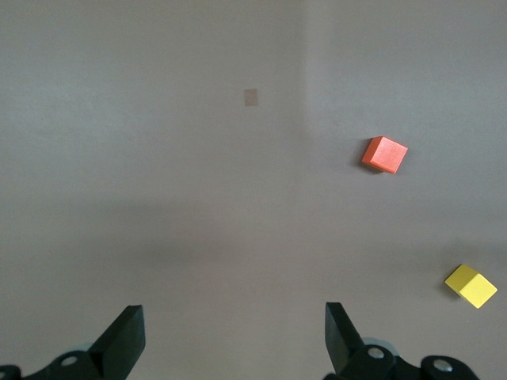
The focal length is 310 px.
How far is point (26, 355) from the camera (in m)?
0.625
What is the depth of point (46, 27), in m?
0.546
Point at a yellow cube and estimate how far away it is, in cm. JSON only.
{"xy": [471, 286], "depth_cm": 55.0}
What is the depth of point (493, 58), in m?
0.544
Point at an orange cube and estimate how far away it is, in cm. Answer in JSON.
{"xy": [385, 153], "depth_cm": 52.2}
